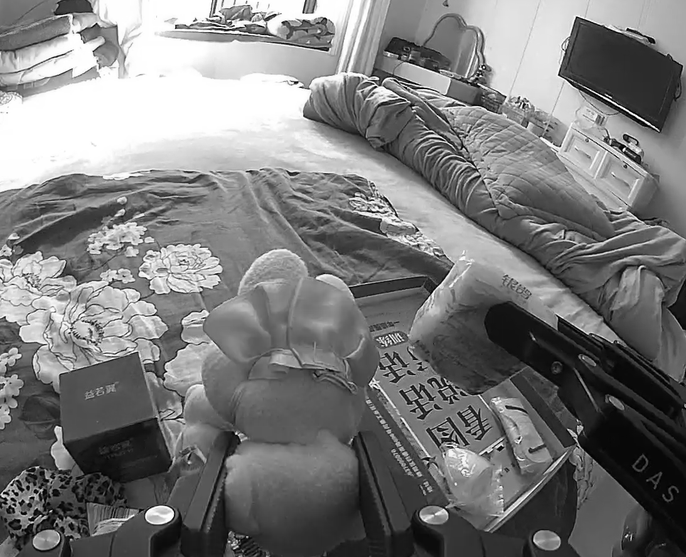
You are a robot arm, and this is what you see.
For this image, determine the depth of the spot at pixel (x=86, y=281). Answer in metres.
0.396

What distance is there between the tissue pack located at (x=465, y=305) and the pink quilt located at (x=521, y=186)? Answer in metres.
0.819

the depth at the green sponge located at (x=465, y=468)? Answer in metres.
0.286

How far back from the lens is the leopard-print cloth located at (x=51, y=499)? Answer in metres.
0.175

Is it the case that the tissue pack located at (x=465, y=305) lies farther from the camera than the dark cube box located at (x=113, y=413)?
No

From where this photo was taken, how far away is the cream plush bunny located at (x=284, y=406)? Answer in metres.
0.101

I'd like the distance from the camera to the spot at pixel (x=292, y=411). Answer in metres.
0.101

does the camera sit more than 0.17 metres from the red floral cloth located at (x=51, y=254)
Yes

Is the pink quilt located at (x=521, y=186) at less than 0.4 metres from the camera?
No

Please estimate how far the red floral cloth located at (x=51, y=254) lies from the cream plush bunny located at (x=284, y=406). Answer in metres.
0.497

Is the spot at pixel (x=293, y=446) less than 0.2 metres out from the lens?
Yes

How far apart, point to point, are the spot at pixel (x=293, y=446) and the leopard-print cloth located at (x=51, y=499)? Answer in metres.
0.226

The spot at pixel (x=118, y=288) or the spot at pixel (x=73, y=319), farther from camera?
spot at pixel (x=118, y=288)

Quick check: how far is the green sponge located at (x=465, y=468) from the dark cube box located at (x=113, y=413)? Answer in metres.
0.282

